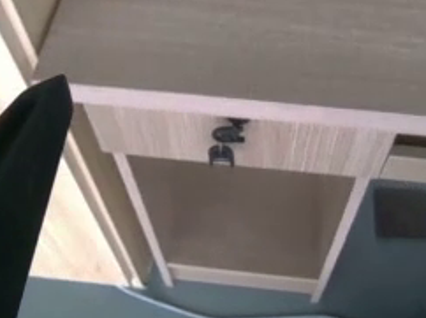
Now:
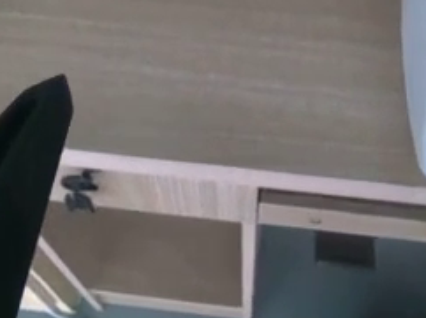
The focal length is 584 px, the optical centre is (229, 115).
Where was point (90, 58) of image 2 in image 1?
[237, 17]
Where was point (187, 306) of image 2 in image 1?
[260, 279]
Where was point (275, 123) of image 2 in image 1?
[420, 74]
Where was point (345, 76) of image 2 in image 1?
out of view
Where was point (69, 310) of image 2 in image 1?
[141, 285]
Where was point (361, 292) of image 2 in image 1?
[425, 266]
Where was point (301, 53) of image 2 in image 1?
out of view
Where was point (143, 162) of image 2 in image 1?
[301, 110]
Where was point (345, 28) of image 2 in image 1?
out of view
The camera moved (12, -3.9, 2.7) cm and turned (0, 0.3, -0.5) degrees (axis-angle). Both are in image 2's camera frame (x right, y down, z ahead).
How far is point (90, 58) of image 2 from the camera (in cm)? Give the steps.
Match in image 1: (237, 17)
Lens distortion: small
Without the rotation = (237, 17) rotated by (0, -0.3, 0.5) degrees = (235, 17)
Disparity in x = 235 − 90 = 145 px
Pixels from centre = 235 − 229 = 6 px
Depth = (focal length × move right − pixels from centre × move ahead) ÷ disparity = (584 × 12 − 6 × 2.7) ÷ 145 = (7008 − 16.2) ÷ 145 = 6991.8 ÷ 145 = 48.2 cm
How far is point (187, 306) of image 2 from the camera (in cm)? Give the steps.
Match in image 1: (260, 279)
Lens distortion: small
Without the rotation = (260, 279) rotated by (0, -0.3, 0.5) degrees = (256, 279)
Disparity in x = 256 − 187 = 69 px
Pixels from centre = 256 − 229 = 27 px
Depth = (focal length × move right − pixels from centre × move ahead) ÷ disparity = (584 × 12 − 27 × 2.7) ÷ 69 = (7008 − 72.9) ÷ 69 = 6935.1 ÷ 69 = 100.5 cm
